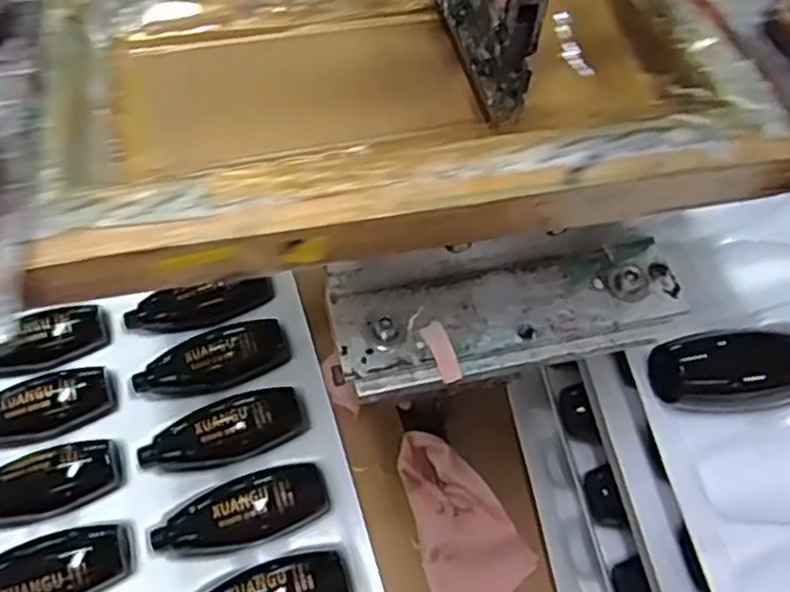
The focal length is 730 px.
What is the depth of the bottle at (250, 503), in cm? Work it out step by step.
Endpoints: (150, 542), (326, 484)
Real span ~ 10.9 cm
Apparent span = sqrt((326 - 150)**2 + (542 - 484)**2) = 185 px
Depth = focal length * real span / apparent span = 730 * 10.9 / 185 = 43.0 cm
